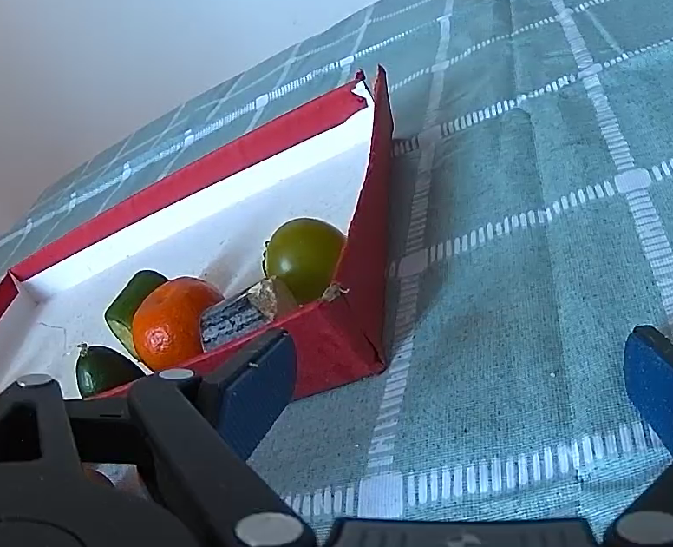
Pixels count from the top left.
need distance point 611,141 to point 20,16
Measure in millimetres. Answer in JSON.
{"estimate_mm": 963}
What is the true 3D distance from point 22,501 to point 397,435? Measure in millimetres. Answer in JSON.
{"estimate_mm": 130}
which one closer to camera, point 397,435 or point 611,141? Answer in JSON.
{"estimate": "point 397,435"}
